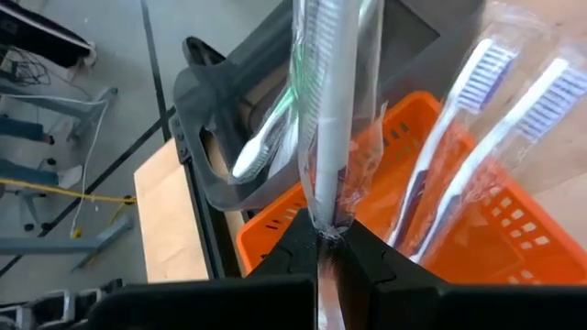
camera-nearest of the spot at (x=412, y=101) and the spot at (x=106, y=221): the spot at (x=412, y=101)
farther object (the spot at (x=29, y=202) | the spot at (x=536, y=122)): the spot at (x=29, y=202)
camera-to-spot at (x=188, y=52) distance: 30 cm
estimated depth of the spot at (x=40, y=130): 248 cm
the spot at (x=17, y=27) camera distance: 239 cm
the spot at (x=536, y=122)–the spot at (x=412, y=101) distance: 6 cm
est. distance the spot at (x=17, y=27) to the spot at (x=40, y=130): 83 cm
